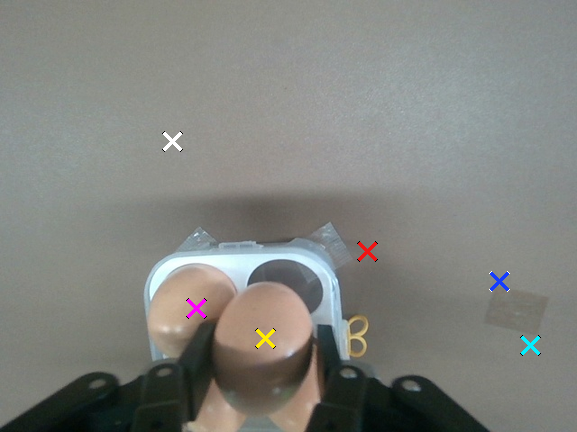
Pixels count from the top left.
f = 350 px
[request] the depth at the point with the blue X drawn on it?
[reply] 19.4cm
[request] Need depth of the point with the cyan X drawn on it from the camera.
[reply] 19.7cm
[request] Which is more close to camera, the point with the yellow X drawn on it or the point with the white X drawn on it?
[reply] the point with the yellow X drawn on it
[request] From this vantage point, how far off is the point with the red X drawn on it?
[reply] 20.2cm
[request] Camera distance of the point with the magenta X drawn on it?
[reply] 15.3cm
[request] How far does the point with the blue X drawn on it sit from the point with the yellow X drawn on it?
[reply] 14.2cm
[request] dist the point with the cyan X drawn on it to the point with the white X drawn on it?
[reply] 23.9cm
